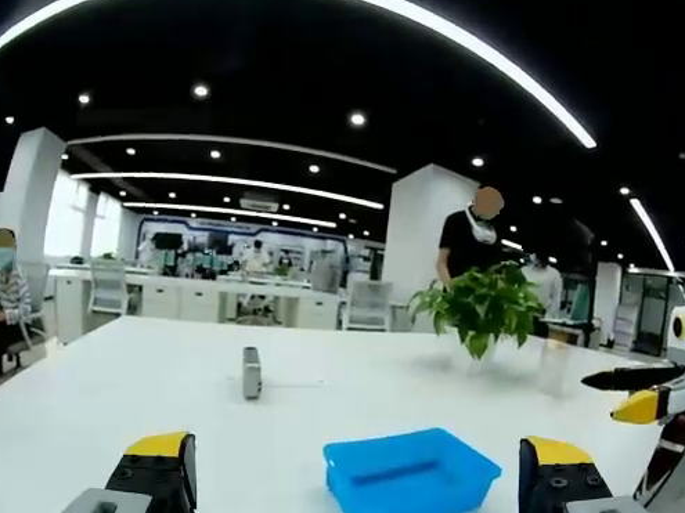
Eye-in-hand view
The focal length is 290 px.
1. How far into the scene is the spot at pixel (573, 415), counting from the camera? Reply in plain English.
Relative to the camera, the spot at pixel (573, 415) sits at a depth of 41.2 centimeters.
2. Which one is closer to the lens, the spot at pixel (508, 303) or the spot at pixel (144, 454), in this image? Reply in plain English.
Between the spot at pixel (508, 303) and the spot at pixel (144, 454), the one that comes first in depth is the spot at pixel (144, 454).
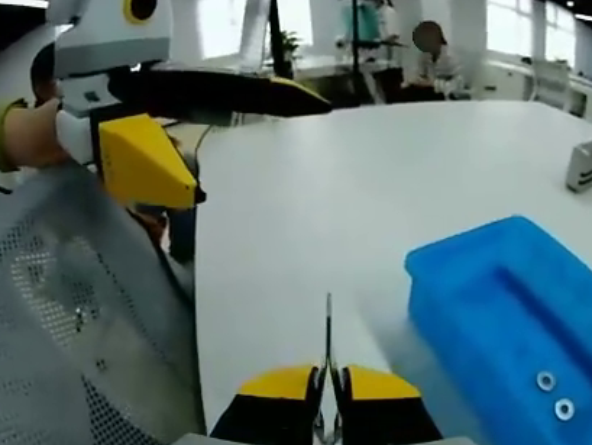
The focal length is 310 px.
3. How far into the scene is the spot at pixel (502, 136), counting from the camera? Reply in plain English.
Relative to the camera, the spot at pixel (502, 136) sits at a depth of 49.6 centimeters.
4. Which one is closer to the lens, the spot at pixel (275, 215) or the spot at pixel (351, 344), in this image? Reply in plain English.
Between the spot at pixel (275, 215) and the spot at pixel (351, 344), the one that comes first in depth is the spot at pixel (351, 344).
